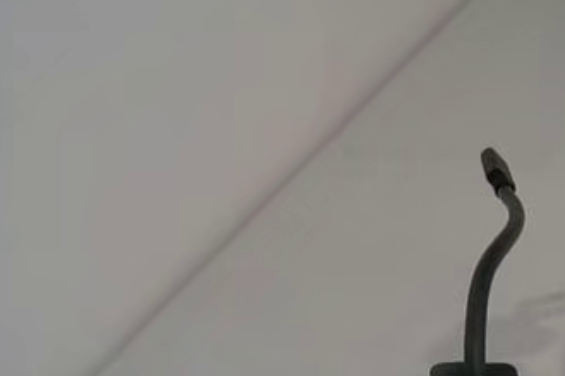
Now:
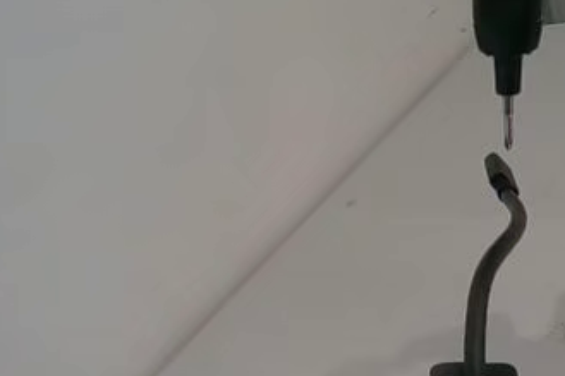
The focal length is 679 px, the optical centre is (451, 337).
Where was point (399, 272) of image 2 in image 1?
[403, 223]
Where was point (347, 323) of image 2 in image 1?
[347, 275]
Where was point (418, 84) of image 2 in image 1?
[426, 27]
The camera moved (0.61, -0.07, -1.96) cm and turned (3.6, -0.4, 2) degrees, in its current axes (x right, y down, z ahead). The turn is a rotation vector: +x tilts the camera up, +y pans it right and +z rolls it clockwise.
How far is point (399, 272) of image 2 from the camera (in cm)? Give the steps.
In image 1: (403, 223)
Lens distortion: small
With the camera's turn undone = (403, 223) rotated by (-3.6, 0.4, -2) degrees = (405, 268)
Shift in x = 405 - 399 = 6 px, too small to triangulate
Depth by eye ≈ 52.0 cm
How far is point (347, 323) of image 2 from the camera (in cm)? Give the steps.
In image 1: (347, 275)
Lens distortion: small
With the camera's turn undone = (347, 275) rotated by (-3.6, 0.4, -2) degrees = (351, 321)
Shift in x = 351 - 347 = 4 px, too small to triangulate
Depth by eye ≈ 49.0 cm
